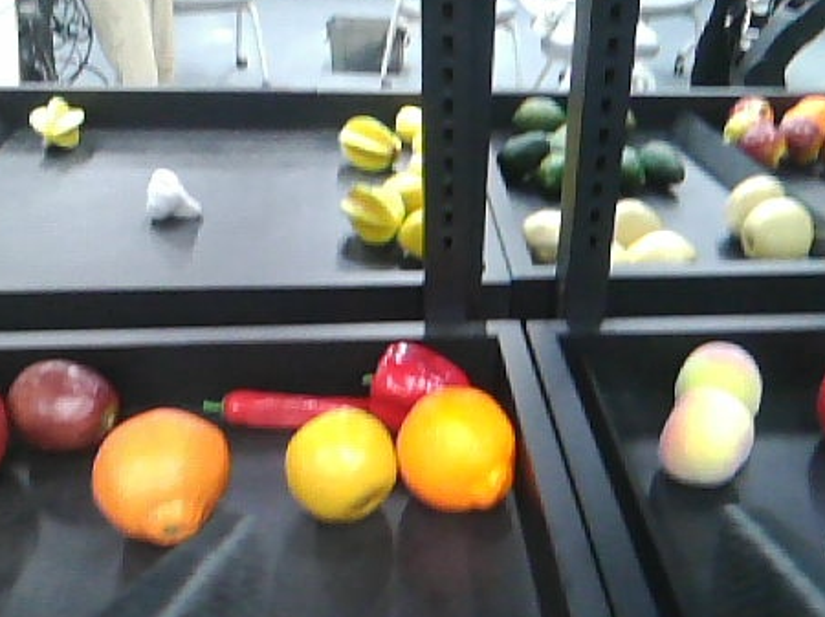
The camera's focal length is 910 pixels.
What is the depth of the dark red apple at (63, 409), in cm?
75.2
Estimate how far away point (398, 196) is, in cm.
115.8
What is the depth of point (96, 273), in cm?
105.8
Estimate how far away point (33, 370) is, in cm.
74.7
